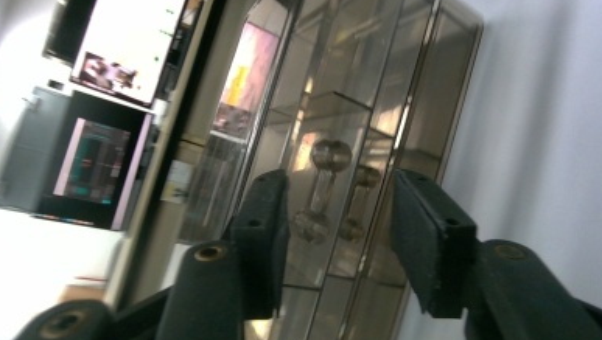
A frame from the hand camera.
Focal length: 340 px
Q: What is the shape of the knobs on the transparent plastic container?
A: The knobs are rounded.
Q: So how far away from us is point (553, 36) in this picture? Tell me briefly.
A: Point (553, 36) is at a depth of 14.9cm.
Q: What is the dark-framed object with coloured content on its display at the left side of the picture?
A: It is a screen, apparently a computer monitor.
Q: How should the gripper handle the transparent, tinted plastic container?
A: It should apply gentle, even pressure to avoid cracking or scratching the plastic.
Q: Report the depth value at point (521, 187). Answer in a sentence.
A: Seen from the camera, point (521, 187) lies at a depth of 14.2cm.
